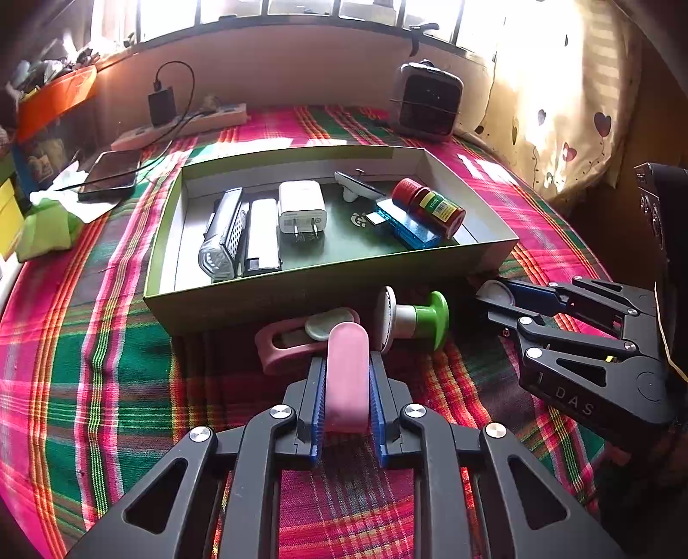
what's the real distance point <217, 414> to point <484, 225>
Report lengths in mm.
Somewhere around 233 mm.
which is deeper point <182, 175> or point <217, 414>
That would be point <182, 175>.
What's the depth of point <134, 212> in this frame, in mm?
The depth is 190 mm.
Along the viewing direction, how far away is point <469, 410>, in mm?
120 mm from the camera.
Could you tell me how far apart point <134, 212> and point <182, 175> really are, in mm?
About 70 mm, straight-line.
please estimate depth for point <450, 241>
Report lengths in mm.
Approximately 204 mm.
